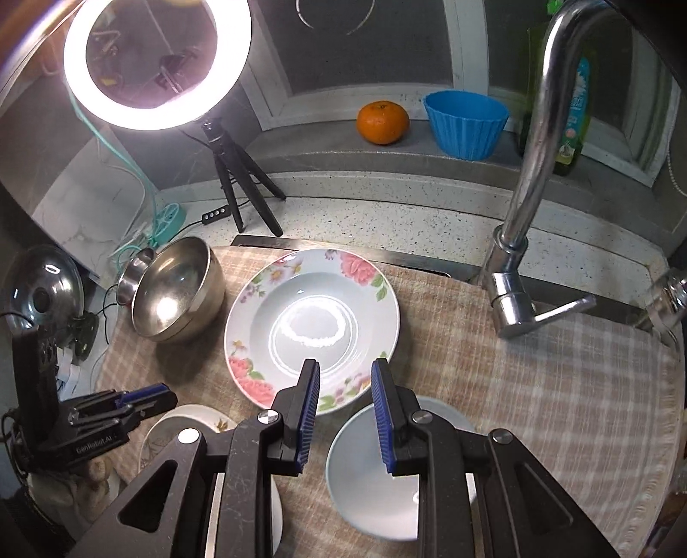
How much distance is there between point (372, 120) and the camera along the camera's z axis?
294 millimetres

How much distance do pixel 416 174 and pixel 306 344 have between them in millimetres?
273

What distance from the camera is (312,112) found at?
1.317 ft

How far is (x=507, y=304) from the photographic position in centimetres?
20.5

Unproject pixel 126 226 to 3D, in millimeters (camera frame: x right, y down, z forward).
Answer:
(-580, -190, 507)

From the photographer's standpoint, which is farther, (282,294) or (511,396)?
(282,294)

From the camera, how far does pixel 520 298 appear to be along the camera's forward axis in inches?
7.84

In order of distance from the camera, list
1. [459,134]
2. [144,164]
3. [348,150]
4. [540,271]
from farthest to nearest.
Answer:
[144,164] → [348,150] → [540,271] → [459,134]

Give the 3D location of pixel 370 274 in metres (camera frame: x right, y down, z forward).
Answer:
(0.025, -0.024, 0.265)

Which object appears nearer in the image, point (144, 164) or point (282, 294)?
point (282, 294)

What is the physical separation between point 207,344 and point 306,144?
13.40 inches

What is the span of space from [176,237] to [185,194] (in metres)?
0.128

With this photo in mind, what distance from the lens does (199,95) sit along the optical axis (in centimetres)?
20.1

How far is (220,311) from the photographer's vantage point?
32.1 cm

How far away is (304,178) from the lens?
0.400 metres

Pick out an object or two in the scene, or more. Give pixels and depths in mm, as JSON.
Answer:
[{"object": "flowered deep plate", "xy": [313, 322], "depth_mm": 282}, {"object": "tap", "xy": [528, 180], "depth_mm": 136}, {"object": "pale blue bowl", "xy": [374, 468], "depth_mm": 190}, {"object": "tripod", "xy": [239, 174], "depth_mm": 321}, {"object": "blue cup", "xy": [466, 125], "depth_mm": 229}, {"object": "large steel bowl", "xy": [175, 292], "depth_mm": 316}]

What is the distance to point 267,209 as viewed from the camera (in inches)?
14.65

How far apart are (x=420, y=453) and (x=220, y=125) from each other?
388 mm
